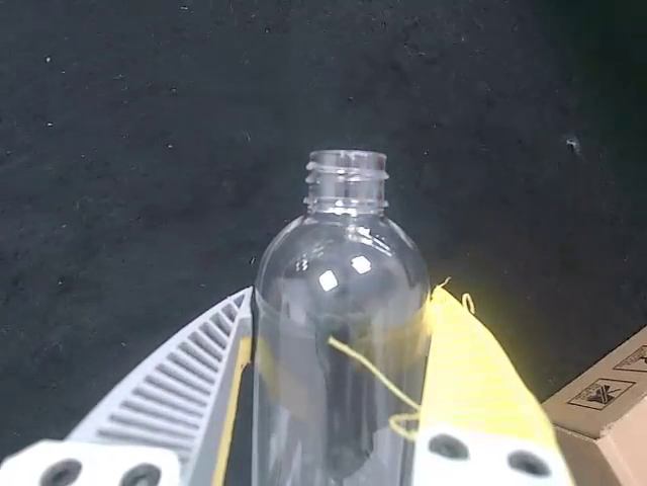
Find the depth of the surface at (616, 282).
The surface at (616, 282) has a depth from the camera of 0.249 m.

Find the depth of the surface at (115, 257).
The surface at (115, 257) has a depth from the camera of 0.229 m.

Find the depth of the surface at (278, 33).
The surface at (278, 33) has a depth from the camera of 0.264 m.

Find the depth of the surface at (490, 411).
The surface at (490, 411) has a depth from the camera of 0.086 m.

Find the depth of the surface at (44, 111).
The surface at (44, 111) has a depth from the camera of 0.242 m.

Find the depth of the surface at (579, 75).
The surface at (579, 75) has a depth from the camera of 0.277 m.

